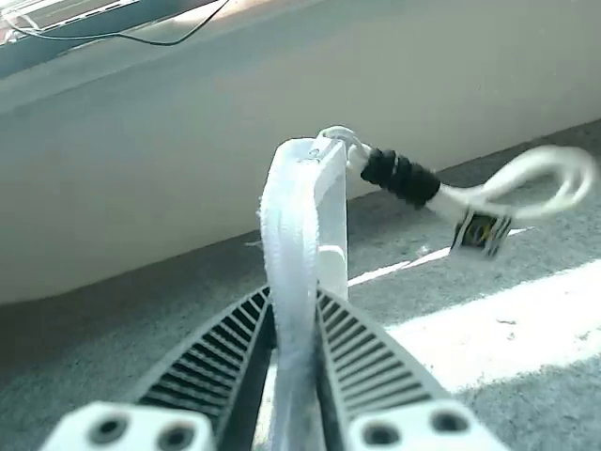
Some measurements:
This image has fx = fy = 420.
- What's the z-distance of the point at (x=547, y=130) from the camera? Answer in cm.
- approximately 55.5 centimeters
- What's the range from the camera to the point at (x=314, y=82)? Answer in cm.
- approximately 47.9 centimeters
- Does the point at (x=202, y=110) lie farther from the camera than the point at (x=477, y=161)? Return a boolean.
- false
